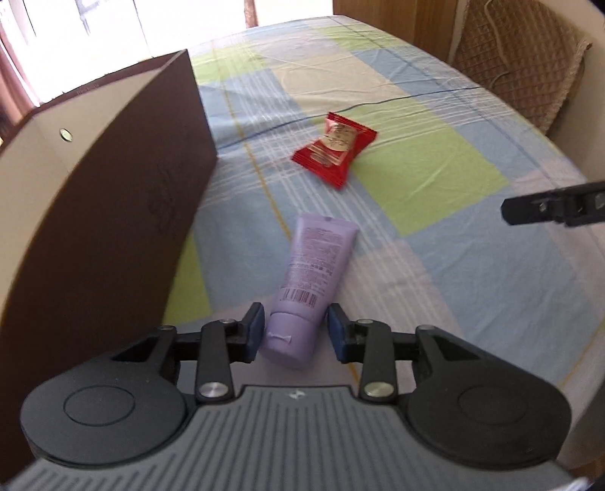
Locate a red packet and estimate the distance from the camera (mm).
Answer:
(335, 149), 226 mm

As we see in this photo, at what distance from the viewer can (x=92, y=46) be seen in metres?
1.054

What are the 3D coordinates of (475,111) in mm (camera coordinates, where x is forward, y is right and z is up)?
(294, 241, 173)

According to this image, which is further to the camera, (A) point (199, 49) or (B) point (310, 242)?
(A) point (199, 49)

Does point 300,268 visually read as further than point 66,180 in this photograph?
Yes

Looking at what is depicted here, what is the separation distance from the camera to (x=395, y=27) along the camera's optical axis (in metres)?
0.650

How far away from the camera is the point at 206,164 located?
0.243 m

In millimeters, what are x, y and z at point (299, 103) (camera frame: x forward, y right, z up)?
(314, 4, 167)

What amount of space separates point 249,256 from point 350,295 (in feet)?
0.254

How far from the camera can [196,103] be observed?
0.680 feet

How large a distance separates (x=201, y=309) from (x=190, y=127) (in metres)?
0.144

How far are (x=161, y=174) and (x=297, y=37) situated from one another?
19.15 inches

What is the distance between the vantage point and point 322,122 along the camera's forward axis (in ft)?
0.949

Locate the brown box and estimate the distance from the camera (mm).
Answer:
(114, 212), 126 mm

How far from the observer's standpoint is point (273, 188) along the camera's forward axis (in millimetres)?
240

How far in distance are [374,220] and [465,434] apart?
18.3 centimetres

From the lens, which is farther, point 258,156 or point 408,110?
point 408,110

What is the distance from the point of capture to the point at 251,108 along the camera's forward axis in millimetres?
318

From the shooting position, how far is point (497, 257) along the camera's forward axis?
18.2cm
